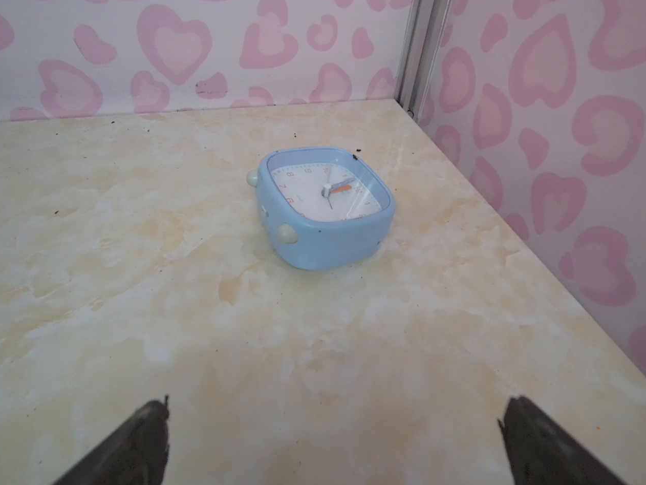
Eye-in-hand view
* **TCP approach distance the small blue clock at (326, 206) (millimeters):** 160
* **the small blue clock at (326, 206) left-right offset relative to the gripper (millimeters; positive means right):** -4
